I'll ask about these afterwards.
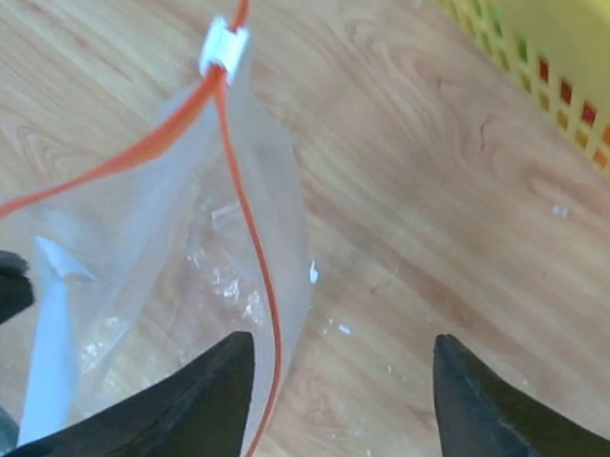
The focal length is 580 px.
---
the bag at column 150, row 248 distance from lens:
42.1 cm
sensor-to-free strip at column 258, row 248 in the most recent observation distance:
39.5 cm
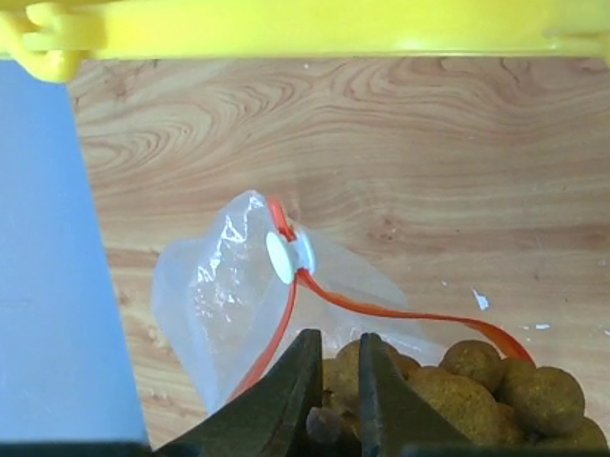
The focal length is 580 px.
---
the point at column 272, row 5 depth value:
11.7 cm
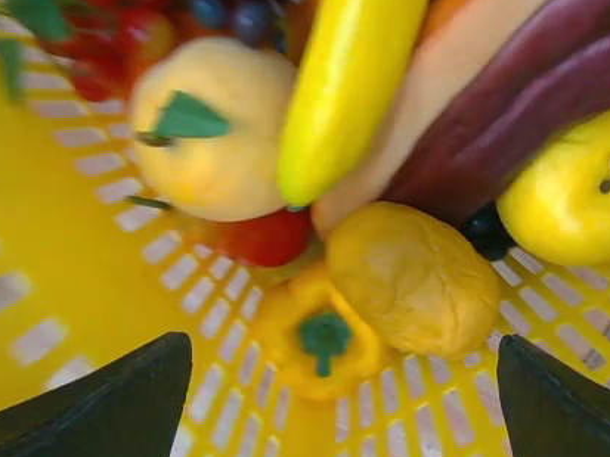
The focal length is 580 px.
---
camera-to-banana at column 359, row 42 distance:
19.8 cm
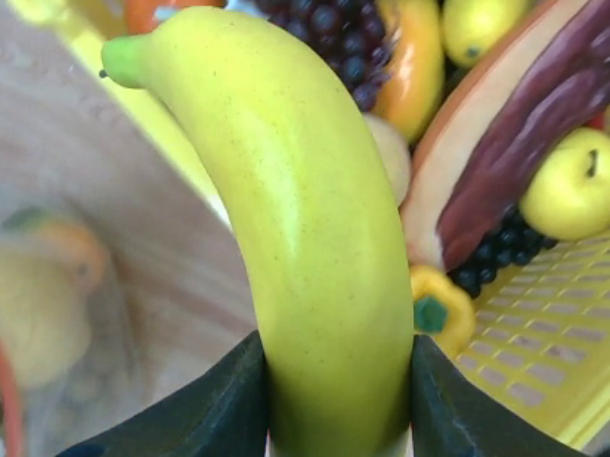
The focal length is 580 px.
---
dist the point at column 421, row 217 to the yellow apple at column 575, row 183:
10.9 cm
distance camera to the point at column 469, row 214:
40.3 cm
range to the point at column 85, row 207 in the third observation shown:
24.8 cm
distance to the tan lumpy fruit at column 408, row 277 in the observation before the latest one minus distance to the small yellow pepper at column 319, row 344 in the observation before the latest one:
-5.3 cm
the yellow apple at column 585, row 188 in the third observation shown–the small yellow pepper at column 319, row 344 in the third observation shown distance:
15.0 cm
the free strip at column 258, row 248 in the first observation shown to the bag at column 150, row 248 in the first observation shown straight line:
8.3 cm
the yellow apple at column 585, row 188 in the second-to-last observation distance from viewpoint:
24.2 cm
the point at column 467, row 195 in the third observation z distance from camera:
26.3 cm
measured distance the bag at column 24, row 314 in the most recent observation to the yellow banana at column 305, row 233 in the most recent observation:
27.5 cm
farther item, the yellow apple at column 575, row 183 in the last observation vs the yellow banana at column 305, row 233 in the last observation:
the yellow apple
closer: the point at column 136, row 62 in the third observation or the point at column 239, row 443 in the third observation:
the point at column 239, row 443 in the third observation
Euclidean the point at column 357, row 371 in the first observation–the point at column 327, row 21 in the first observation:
23.7 cm
